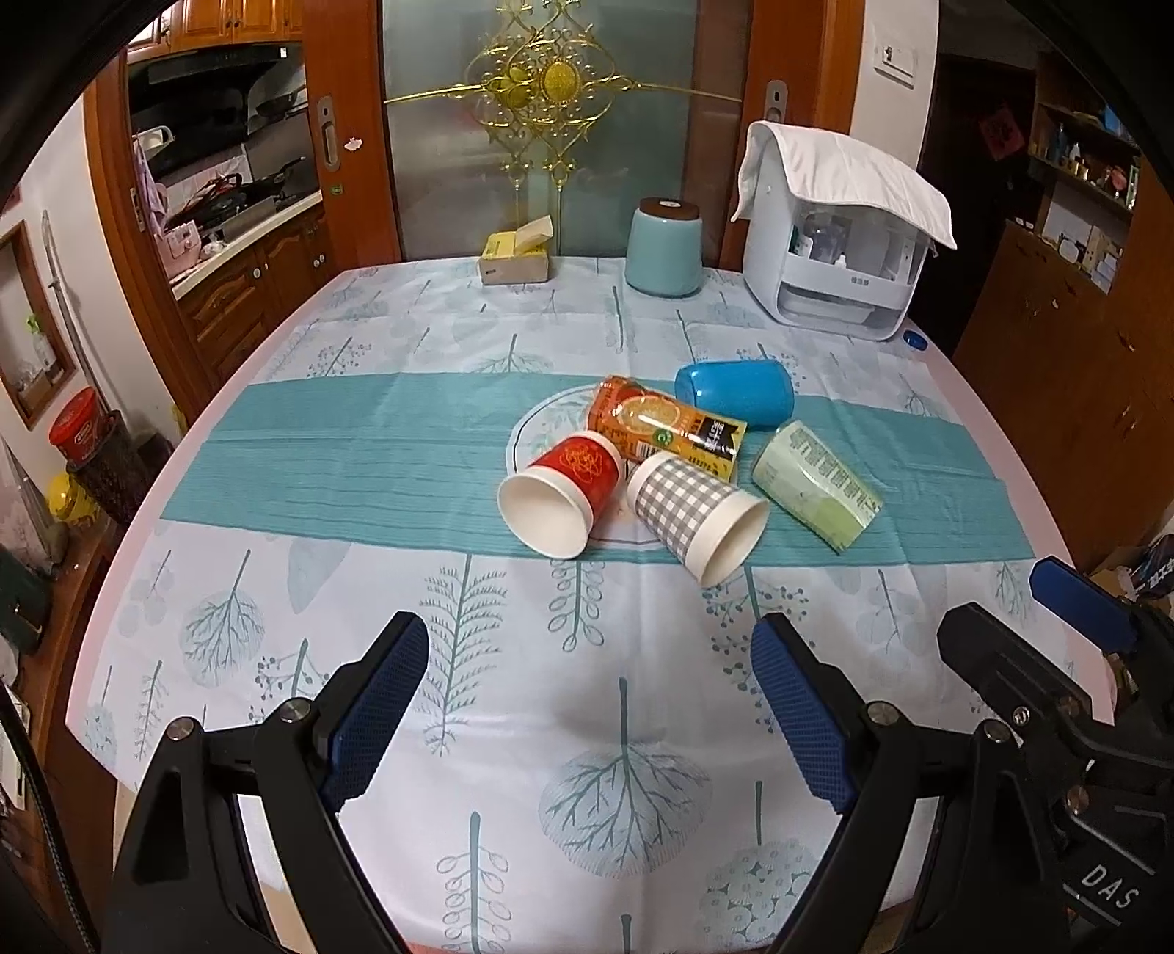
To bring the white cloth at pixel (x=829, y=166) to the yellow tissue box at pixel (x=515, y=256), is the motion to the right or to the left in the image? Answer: Left
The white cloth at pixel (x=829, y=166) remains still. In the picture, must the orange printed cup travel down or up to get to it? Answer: Up
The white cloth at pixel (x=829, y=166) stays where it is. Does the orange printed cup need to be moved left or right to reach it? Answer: Right
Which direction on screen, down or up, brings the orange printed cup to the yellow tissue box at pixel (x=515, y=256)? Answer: Up
